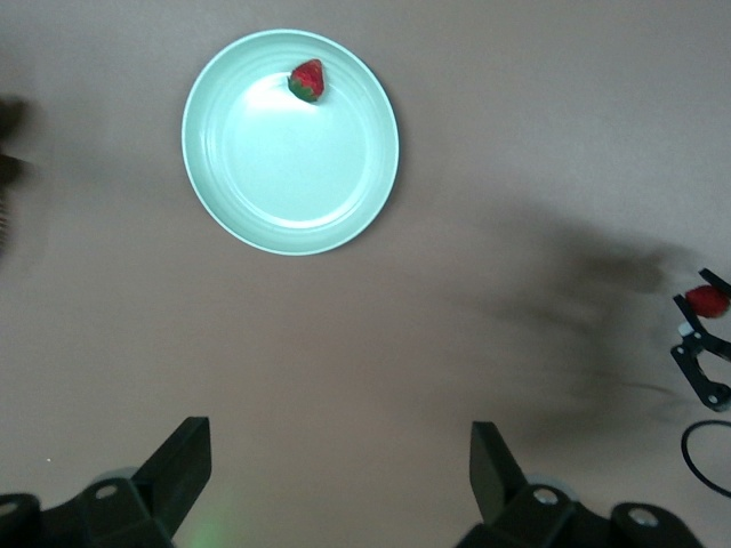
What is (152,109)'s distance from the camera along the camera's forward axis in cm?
41.9

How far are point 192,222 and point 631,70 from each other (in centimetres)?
44.2

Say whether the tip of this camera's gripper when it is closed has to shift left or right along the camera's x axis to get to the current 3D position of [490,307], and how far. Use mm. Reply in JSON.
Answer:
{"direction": "right", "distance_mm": 140}

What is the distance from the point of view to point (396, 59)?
399mm

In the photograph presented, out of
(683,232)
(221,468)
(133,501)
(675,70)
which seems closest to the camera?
(133,501)

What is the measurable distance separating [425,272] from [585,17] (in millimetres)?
269

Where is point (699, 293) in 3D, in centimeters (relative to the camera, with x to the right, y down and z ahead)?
(29.6, 1.3, 39.2)

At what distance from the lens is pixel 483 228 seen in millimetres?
447

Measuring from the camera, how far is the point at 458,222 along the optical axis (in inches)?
17.53

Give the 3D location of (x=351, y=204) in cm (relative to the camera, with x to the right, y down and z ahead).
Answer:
(-1.7, -7.2, 43.3)

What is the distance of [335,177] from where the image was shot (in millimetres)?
429

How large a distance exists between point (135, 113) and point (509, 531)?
46.8cm

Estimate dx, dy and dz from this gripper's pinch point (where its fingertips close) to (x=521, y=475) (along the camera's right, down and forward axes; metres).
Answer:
(0.051, -0.010, -0.047)

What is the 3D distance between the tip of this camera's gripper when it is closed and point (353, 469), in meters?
0.425

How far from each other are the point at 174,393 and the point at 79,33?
38.1 centimetres

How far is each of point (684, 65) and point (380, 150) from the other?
0.281 m

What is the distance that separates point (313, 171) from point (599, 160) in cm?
27.5

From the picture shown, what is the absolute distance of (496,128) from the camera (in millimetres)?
415

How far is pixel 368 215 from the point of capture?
42.3 centimetres

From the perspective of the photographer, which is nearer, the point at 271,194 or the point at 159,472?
the point at 159,472

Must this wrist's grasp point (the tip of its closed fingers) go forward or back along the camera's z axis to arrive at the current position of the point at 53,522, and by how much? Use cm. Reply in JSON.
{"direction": "back", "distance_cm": 6.3}

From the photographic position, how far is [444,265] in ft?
1.510

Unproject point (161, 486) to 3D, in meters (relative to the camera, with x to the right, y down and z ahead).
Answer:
(-0.055, 0.055, 0.116)

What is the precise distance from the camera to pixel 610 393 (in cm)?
50.4

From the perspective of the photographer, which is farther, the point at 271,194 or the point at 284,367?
the point at 284,367

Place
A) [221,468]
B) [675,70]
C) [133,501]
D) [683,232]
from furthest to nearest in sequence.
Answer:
[221,468] > [683,232] > [675,70] > [133,501]
